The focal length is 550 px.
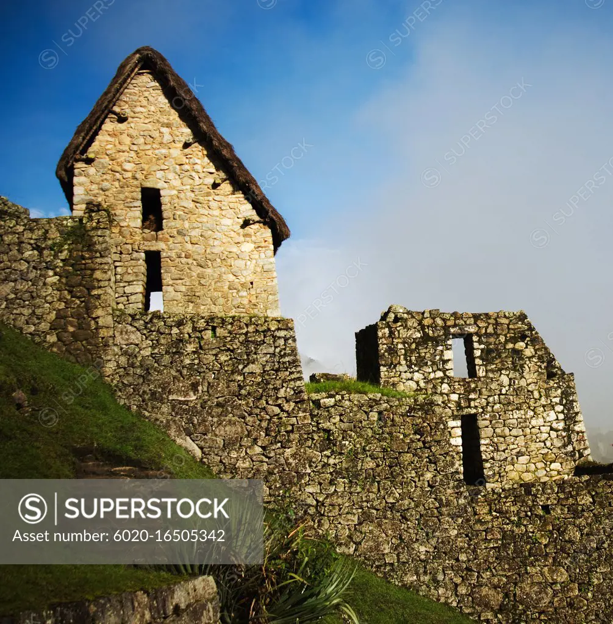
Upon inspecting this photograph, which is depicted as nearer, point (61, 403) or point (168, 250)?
point (61, 403)

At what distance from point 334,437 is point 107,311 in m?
5.04

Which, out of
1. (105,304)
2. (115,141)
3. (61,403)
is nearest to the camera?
(61,403)

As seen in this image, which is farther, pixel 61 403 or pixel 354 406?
pixel 354 406

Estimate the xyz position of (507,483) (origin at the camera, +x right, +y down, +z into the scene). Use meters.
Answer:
(4.51, 3.85, 12.25)

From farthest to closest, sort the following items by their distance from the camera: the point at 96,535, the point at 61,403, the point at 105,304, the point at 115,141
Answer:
1. the point at 115,141
2. the point at 105,304
3. the point at 61,403
4. the point at 96,535

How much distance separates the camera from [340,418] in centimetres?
1092

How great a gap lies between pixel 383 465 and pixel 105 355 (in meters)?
5.82

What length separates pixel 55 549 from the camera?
6.00 m

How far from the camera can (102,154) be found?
1243 cm

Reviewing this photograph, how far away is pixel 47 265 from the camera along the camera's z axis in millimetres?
10609

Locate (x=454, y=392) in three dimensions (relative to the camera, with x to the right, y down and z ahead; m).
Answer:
(3.42, 1.85, 12.61)

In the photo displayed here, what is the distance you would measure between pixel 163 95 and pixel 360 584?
446 inches

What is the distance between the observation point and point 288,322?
11.0 meters

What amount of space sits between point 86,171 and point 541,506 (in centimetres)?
1246

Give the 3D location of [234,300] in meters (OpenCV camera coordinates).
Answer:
(-1.59, -0.26, 12.12)

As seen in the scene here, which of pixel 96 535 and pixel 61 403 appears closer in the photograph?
pixel 96 535

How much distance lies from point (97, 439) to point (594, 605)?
1048 centimetres

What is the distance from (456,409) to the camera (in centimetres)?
1255

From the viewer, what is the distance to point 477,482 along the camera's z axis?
12289 millimetres

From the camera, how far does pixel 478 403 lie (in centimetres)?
1264

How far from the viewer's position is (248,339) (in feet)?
35.3

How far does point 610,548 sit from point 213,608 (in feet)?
30.9
